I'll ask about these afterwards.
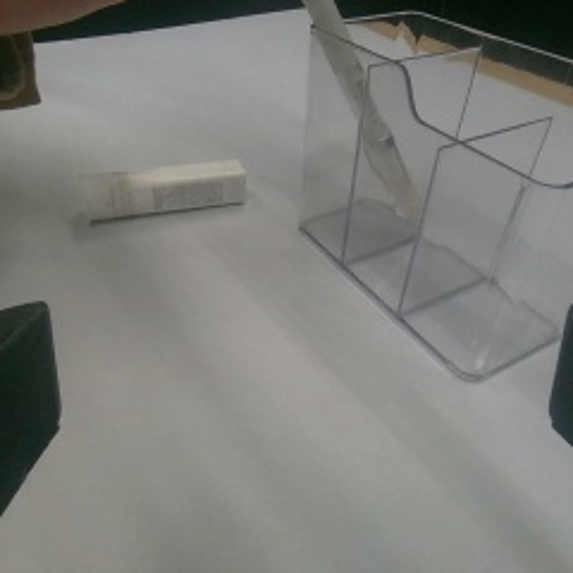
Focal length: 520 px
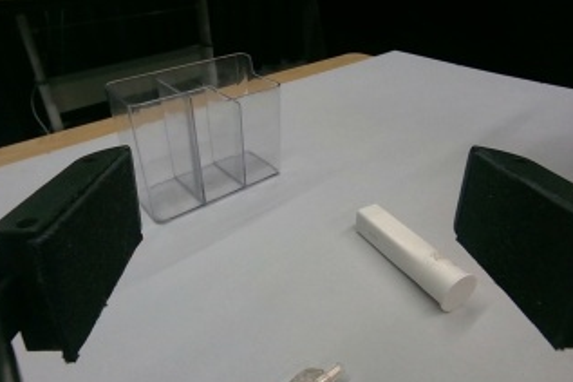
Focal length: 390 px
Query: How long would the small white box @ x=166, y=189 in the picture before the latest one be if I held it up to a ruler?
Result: A ruler laid along the small white box @ x=166, y=189 in the picture before the latest one would read about 0.087 m.
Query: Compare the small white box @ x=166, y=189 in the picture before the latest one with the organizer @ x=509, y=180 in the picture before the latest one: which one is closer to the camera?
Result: Measured from the camera, the closer of the small white box @ x=166, y=189 in the picture before the latest one and the organizer @ x=509, y=180 in the picture before the latest one is the organizer.
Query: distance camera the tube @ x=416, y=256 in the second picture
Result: The estimated depth of the tube @ x=416, y=256 in the second picture from the camera is 0.248 m.
